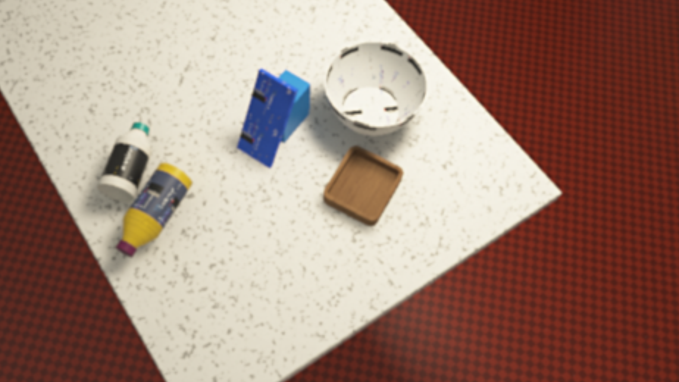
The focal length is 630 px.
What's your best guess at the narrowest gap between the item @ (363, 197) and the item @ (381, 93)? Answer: Approx. 2.2 cm
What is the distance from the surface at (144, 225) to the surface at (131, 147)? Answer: Approx. 13.8 cm
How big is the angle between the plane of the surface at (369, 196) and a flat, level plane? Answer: Approx. 0°
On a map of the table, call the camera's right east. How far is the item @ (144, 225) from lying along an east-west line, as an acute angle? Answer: Approx. 65°
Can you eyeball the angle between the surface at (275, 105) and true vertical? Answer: Approx. 28°
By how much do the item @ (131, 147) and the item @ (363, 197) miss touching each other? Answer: Approx. 29.0 cm
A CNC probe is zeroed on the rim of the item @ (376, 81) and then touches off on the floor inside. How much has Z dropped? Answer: Approx. 8.2 cm
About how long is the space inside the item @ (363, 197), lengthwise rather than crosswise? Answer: Approx. 9.7 cm
